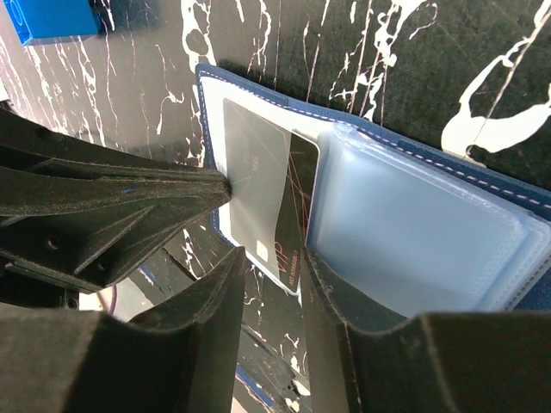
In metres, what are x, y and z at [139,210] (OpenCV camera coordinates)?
(-0.061, 0.000, 0.150)

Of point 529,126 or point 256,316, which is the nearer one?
point 529,126

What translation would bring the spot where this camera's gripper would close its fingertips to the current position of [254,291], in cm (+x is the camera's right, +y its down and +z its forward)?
(-1.2, 3.2, 6.7)

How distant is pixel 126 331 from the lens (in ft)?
0.124

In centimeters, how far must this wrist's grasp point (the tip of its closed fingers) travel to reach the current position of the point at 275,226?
1.4

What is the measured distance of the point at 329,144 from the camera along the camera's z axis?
0.376 ft

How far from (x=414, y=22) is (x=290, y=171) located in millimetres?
65

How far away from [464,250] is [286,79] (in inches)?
3.38

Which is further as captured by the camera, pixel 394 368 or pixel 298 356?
pixel 298 356

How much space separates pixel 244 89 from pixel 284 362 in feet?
0.606

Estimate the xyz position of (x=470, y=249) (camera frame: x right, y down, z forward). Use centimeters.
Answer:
(5.4, 1.1, 9.3)

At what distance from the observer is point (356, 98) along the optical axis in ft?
0.365

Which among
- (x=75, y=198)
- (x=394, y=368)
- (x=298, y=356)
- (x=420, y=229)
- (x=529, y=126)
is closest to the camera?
(x=394, y=368)

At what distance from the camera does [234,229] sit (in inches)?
7.56

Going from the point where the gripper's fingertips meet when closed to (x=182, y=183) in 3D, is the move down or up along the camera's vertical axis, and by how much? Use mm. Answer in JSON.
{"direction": "up", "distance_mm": 32}

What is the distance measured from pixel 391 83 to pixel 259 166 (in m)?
0.066

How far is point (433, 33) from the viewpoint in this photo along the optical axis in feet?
0.289

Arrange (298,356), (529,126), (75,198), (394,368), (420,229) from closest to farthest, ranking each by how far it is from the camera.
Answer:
(394,368), (529,126), (420,229), (75,198), (298,356)

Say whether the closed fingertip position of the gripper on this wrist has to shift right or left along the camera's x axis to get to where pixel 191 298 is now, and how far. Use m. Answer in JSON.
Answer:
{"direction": "left", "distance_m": 0.020}

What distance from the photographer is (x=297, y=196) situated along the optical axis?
13.6 cm

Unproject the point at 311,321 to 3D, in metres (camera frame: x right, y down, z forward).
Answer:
(0.011, 0.034, 0.103)

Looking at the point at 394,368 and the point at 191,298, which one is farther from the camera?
the point at 191,298

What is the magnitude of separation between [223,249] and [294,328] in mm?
67

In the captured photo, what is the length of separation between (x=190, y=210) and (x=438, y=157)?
11.2 cm

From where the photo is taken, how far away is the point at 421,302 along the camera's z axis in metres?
0.112

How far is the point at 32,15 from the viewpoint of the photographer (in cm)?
18.9

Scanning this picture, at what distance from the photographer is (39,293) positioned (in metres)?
0.155
